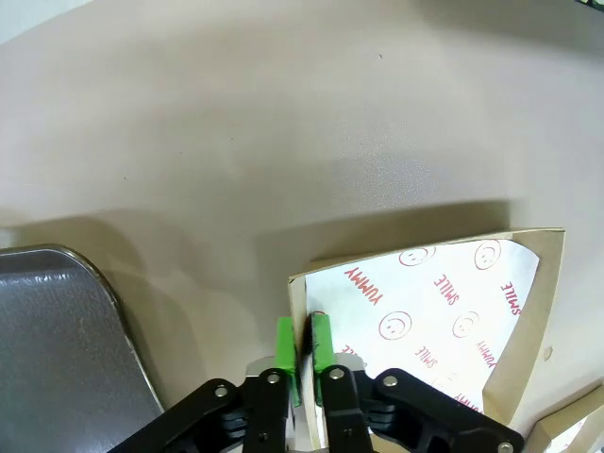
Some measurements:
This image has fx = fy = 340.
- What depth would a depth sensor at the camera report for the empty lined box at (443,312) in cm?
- 16.0 centimetres.
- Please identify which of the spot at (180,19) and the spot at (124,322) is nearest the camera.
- The spot at (180,19).
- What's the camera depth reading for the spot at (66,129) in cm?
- 12.4 centimetres.
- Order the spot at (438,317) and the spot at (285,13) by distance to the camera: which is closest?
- The spot at (285,13).
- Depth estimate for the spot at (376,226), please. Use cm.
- 15.0 centimetres.
